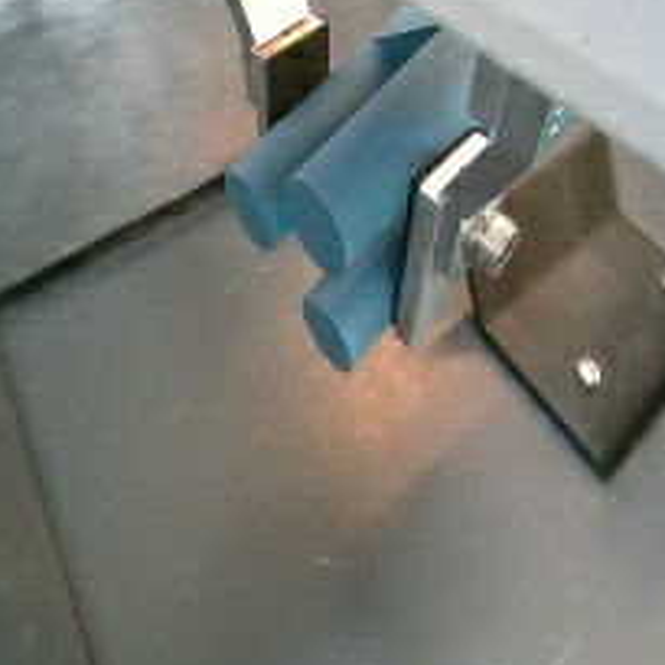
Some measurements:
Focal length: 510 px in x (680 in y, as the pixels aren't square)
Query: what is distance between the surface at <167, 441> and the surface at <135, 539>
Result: roughly 3.5 centimetres
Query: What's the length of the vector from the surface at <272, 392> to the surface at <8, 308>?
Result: roughly 14.2 centimetres
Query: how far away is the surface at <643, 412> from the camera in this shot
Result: roughly 20.1 centimetres
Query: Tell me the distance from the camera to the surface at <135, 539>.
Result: roughly 20.4 centimetres
